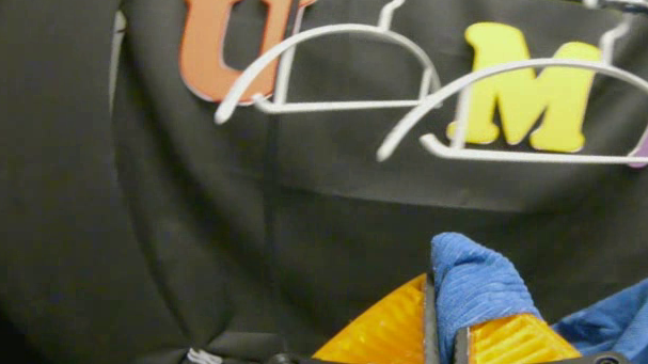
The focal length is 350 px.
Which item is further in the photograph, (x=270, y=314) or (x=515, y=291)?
(x=270, y=314)

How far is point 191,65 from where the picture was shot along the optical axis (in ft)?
2.167

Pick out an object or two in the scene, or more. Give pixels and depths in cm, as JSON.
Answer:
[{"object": "blue garment", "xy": [473, 286], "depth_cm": 11.5}]

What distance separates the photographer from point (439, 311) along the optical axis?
0.114 meters

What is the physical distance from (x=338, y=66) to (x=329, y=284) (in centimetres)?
55.1

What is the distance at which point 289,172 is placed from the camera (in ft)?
2.305

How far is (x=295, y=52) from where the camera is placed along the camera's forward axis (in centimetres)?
61.9

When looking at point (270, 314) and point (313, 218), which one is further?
point (270, 314)

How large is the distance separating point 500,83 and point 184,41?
26.78 inches

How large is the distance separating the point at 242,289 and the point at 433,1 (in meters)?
0.930

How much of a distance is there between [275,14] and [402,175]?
17.44 inches

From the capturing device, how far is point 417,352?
0.090m

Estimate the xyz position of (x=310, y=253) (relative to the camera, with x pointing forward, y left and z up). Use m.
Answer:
(0.769, 0.040, -0.182)

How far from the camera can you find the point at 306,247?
764 millimetres

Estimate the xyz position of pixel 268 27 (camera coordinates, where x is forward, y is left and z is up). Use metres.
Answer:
(0.608, 0.131, 0.328)

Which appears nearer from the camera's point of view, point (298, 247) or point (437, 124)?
point (437, 124)

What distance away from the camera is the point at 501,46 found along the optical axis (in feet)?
1.789

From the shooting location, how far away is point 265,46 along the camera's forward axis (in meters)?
0.623
